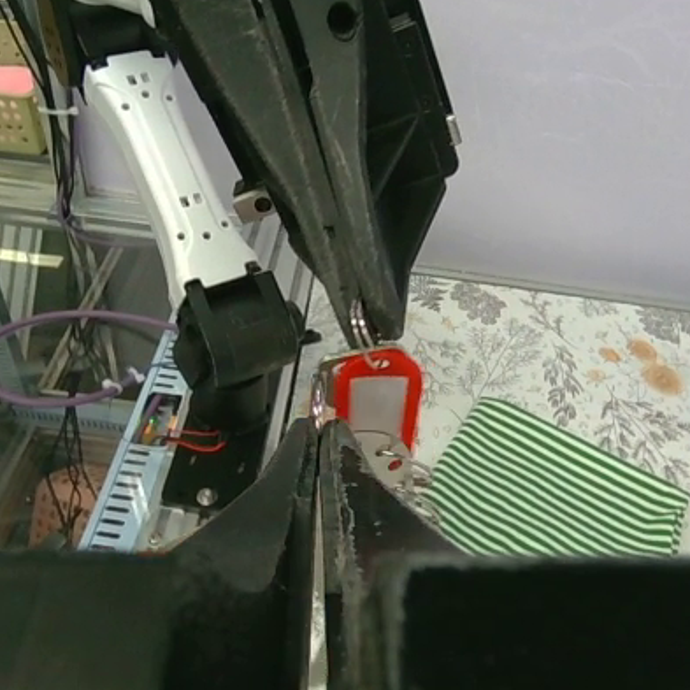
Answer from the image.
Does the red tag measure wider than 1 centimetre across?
Yes.
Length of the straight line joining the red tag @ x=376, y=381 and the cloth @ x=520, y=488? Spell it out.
Forty-three centimetres.
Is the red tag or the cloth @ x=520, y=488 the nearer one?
The red tag.
